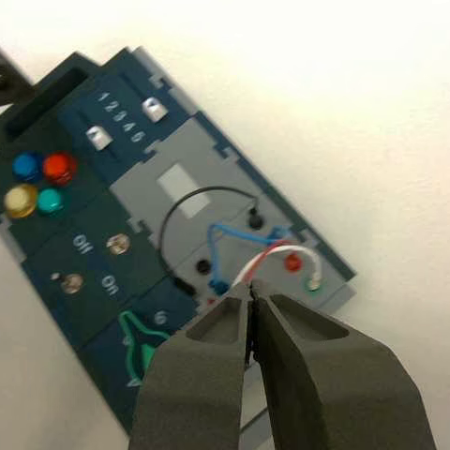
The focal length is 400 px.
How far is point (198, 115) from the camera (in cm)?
36.4
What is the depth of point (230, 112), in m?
0.454
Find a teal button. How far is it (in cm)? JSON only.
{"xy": [49, 201], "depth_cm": 36.1}
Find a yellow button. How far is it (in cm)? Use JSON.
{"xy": [21, 196], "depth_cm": 36.8}
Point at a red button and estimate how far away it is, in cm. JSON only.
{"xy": [59, 163], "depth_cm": 36.9}
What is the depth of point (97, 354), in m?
0.328
